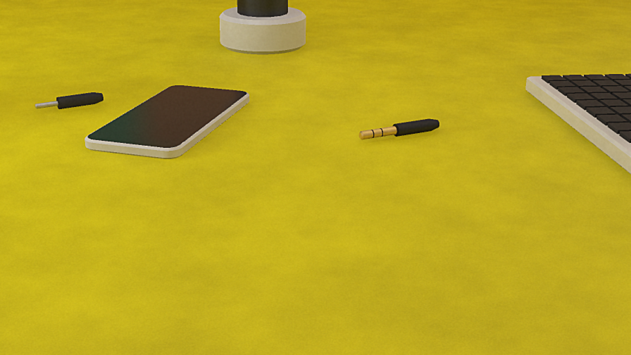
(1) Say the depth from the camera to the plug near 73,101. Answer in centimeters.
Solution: 68.2 cm
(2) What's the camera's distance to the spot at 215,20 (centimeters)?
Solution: 102.4 cm
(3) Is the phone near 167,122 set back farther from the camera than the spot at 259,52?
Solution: no
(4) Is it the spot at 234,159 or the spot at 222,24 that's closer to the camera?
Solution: the spot at 234,159
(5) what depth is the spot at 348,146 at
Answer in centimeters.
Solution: 60.7 cm
